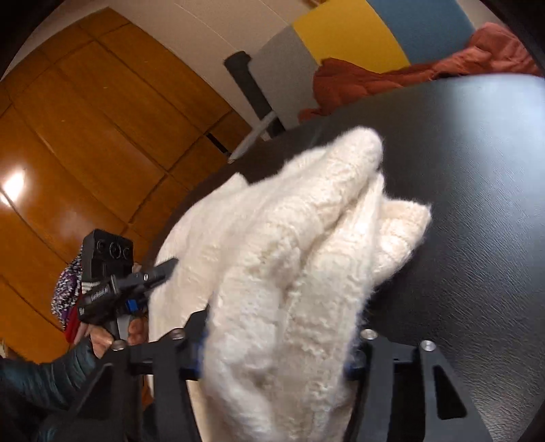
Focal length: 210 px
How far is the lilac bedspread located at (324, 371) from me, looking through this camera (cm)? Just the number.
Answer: not in frame
Do you have the rust-orange quilted cloth in sight?
Answer: yes
